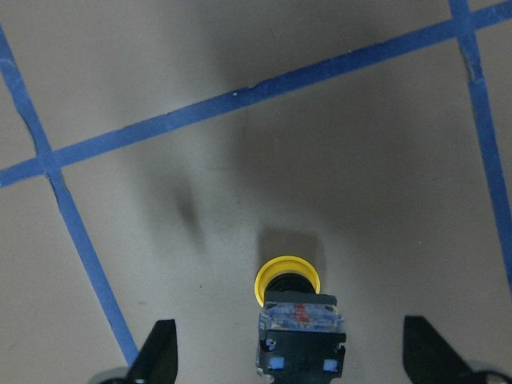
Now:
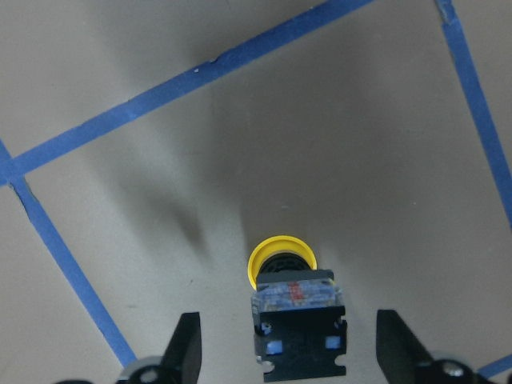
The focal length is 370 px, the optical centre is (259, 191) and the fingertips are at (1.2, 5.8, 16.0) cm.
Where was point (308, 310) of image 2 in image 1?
[312, 333]
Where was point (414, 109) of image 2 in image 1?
[431, 156]
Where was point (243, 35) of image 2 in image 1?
[283, 68]
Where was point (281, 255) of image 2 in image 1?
[288, 275]
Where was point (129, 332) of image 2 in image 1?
[135, 327]
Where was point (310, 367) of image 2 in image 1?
out of view
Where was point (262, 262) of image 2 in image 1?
[270, 278]
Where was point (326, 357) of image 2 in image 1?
[323, 378]
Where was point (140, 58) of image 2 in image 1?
[185, 77]
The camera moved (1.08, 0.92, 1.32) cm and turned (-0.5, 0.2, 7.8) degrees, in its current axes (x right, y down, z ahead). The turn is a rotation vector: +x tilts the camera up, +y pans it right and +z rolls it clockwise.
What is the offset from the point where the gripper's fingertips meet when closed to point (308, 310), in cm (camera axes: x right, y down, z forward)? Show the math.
Same point in image 1: (312, 333)
Lens distortion: small
Without the rotation = (312, 333) rotated by (0.5, -0.2, -7.8) degrees = (329, 321)
Disparity in x = 329 - 308 = 21 px
Pixels from centre = 329 - 259 = 70 px
Depth = (focal length × move right - pixels from centre × move ahead) / disparity = (370 × 1.08 - 70 × 1.32) / 21 = (399.6 - 92.4) / 21 = 307.2 / 21 = 14.6 cm
Right of the camera = (x - centre x) × depth / focal length = (308 - 259) × 14.6 / 370 = 1.9 cm
Down from the camera = (y - centre y) × depth / focal length = (310 - 191) × 14.6 / 370 = 4.7 cm
From the fingertips = (right, down, depth) - fingertips = (1.9, 4.7, 14.6) - (1.2, 5.8, 16.0) = (0.7, -1.1, -1.4) cm
Between the fingers? maybe
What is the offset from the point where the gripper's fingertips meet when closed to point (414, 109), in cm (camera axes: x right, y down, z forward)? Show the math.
Same point in image 1: (431, 156)
Lens distortion: small
Without the rotation = (431, 156) rotated by (0.5, -0.2, -7.8) degrees = (423, 130)
Disparity in y = 130 - 109 = 21 px
Pixels from centre = 130 - 191 = -61 px
Depth = (focal length × move down - pixels from centre × move ahead) / disparity = (370 × 0.92 - (-61) × 1.32) / 21 = (340.4 - (-80.52)) / 21 = 420.92 / 21 = 20.0 cm
Right of the camera = (x - centre x) × depth / focal length = (414 - 259) × 20.0 / 370 = 8.4 cm
Down from the camera = (y - centre y) × depth / focal length = (109 - 191) × 20.0 / 370 = -4.4 cm
From the fingertips = (right, down, depth) - fingertips = (8.4, -4.4, 20.0) - (1.2, 5.8, 16.0) = (7.2, -10.2, 4.0) cm
Between the fingers? no
